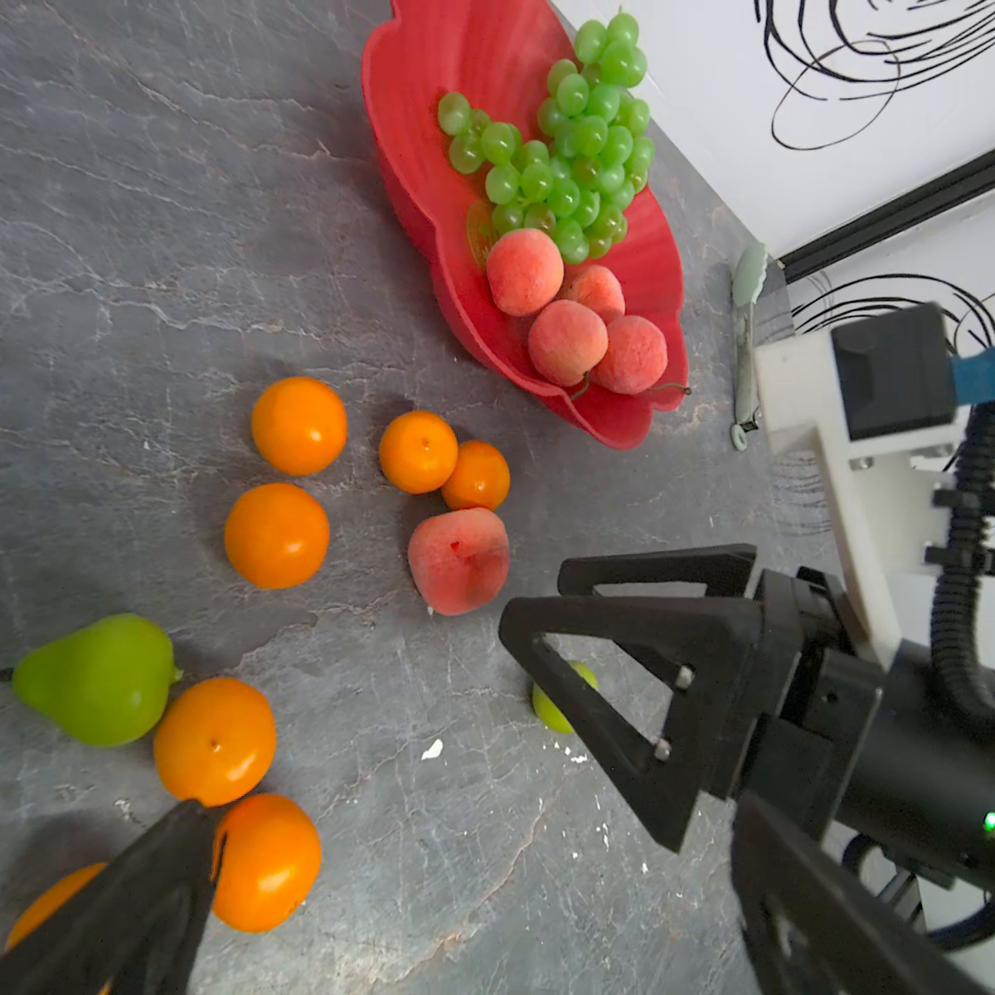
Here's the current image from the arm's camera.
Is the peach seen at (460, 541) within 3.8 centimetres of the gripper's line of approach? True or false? true
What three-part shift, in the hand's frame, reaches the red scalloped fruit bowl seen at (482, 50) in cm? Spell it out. right by one centimetre, up by sixteen centimetres, forward by thirty-two centimetres
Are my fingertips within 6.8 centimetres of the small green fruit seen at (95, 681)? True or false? false
